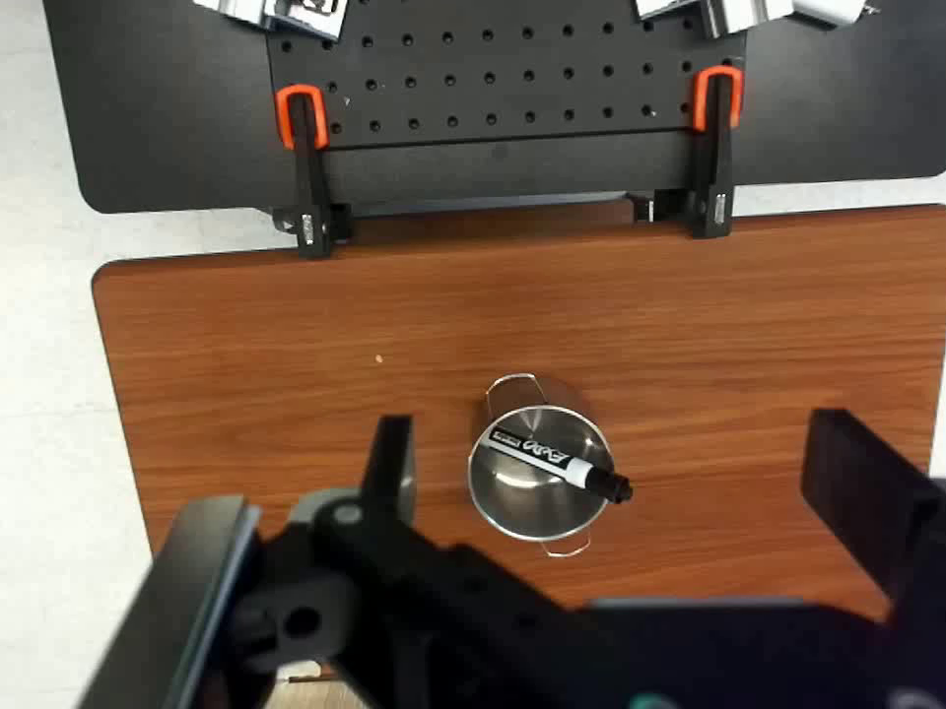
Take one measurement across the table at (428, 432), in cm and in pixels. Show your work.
Actual size: about 59.9 cm
Edge pixels: (128, 448), (936, 406)
Apparent size = sqrt((936 - 128)^2 + (448 - 406)^2) = 809 px
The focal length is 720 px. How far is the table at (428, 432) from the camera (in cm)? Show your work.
Depth = focal length * actual size / apparent size = 720 * 59.9 / 809 = 53.3 cm
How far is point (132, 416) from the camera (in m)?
0.532
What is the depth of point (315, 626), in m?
0.109
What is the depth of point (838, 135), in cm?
49.1
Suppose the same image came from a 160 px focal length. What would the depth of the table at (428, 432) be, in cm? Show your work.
Depth = focal length * actual size / apparent size = 160 * 59.9 / 809 = 11.8 cm
